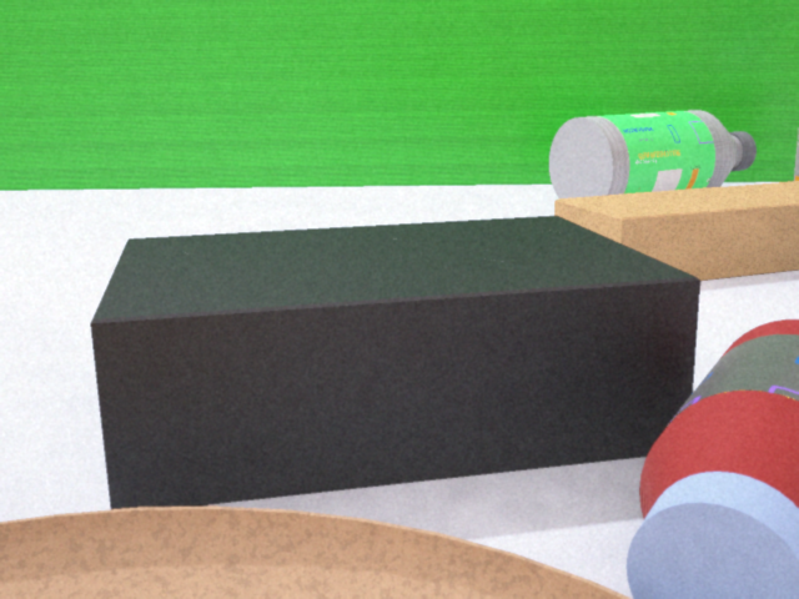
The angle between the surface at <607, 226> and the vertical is 0 deg.
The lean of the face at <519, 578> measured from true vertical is 19 deg.
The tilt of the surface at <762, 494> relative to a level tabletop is 20 deg.
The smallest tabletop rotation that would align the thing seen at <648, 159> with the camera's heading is 61 deg.
